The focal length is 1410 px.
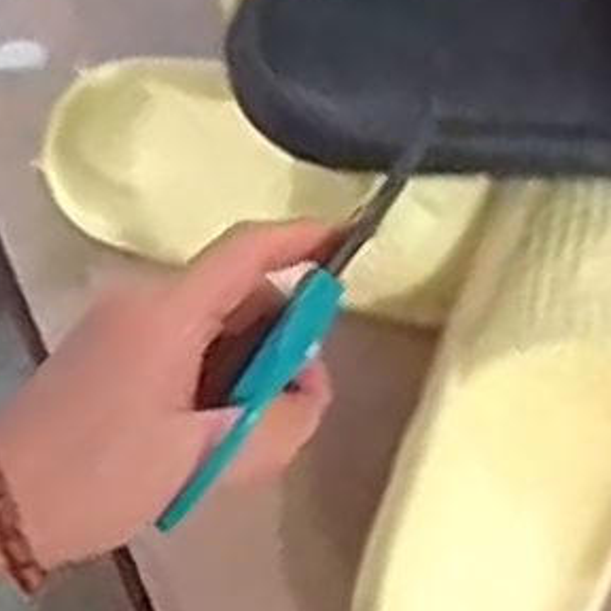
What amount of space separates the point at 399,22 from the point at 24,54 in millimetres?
200

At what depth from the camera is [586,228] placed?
0.495 metres

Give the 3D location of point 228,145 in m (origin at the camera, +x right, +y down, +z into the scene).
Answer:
(-0.032, -0.066, 0.579)

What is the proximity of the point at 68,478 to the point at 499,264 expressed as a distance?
0.190 metres

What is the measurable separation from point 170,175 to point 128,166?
0.69 inches

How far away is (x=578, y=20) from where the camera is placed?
0.486m

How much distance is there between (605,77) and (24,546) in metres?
0.244

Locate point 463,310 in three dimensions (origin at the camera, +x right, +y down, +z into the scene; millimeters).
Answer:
(58, 2, 514)

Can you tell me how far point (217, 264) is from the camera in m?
0.407

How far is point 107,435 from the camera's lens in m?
0.392

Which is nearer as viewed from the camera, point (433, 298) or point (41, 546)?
point (41, 546)

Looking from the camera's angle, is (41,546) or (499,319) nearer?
(41,546)

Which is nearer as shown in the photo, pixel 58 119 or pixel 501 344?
pixel 501 344

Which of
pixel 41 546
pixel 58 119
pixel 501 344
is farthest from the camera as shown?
pixel 58 119

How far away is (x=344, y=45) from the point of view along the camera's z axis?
0.482 m

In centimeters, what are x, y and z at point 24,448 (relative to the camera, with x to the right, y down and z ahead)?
(-7.6, 3.9, 39.5)

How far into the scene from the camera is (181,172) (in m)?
0.579

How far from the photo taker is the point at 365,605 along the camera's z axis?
0.508 m

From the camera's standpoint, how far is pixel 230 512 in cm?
55.2

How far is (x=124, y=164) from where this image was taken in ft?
1.902

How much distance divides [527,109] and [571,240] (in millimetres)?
51

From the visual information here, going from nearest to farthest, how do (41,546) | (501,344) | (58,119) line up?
(41,546) < (501,344) < (58,119)

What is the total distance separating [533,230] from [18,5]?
0.851ft
